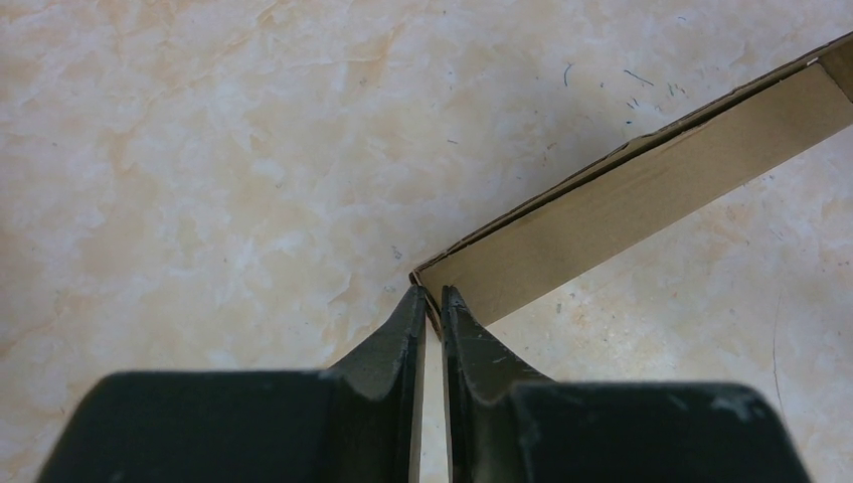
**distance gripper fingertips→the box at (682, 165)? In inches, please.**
Distance is 4.5 in.

